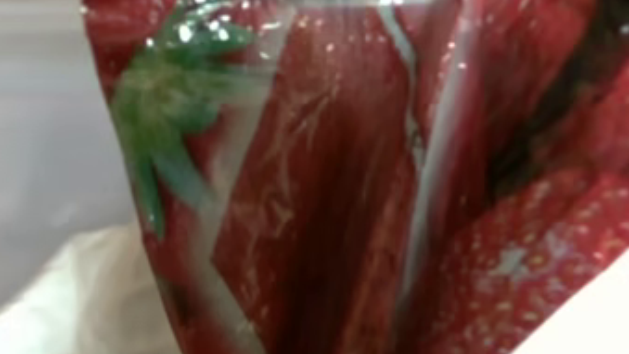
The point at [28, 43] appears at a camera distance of 34.3 cm.
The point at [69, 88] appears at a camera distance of 35.5 cm.
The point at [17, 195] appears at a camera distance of 34.9 cm.
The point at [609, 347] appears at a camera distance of 34.4 cm.
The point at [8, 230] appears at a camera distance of 34.7 cm.
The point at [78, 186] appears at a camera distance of 35.0 cm.
